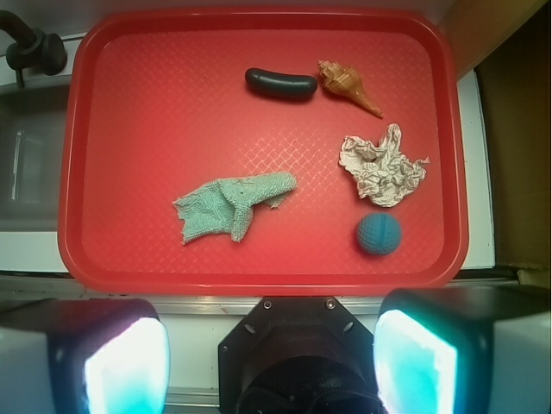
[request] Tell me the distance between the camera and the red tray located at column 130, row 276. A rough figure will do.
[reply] about 28 cm
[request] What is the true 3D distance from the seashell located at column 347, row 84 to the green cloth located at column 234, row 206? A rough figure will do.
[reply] about 16 cm
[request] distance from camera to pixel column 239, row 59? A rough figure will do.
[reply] about 30 cm
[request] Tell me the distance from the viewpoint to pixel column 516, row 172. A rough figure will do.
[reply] about 25 cm
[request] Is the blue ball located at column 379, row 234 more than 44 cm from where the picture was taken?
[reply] no
